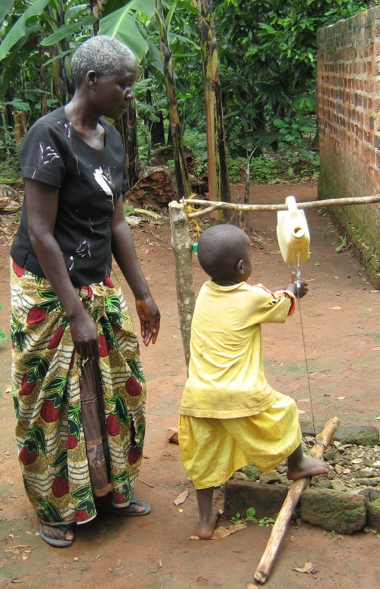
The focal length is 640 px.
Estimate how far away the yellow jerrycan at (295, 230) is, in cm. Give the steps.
Edge pixels: (287, 196), (300, 263)
Physical size ~ 26.1 cm
Apparent size = sqrt((300 - 287)**2 + (263 - 196)**2) = 68 px
Distance = focal length * physical size / apparent size = 640 * 26.1 / 68 = 245.6 cm
